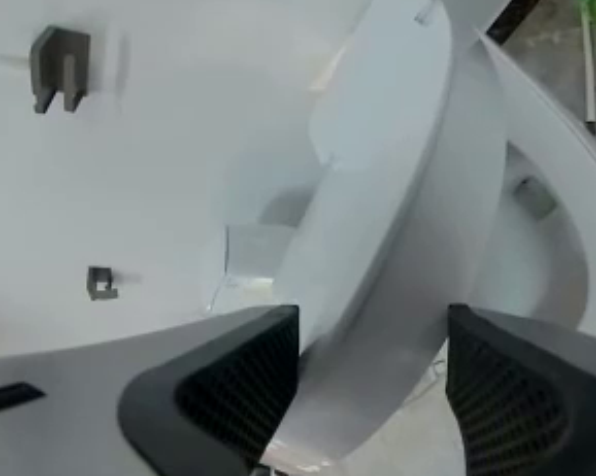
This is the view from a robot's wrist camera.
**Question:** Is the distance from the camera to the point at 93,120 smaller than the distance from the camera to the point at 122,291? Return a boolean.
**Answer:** True

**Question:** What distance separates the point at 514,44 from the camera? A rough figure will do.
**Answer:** 63 cm

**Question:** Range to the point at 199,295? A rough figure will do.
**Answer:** 194 cm

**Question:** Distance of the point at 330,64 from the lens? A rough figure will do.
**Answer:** 70 cm

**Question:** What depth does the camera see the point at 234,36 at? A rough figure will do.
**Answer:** 60 cm

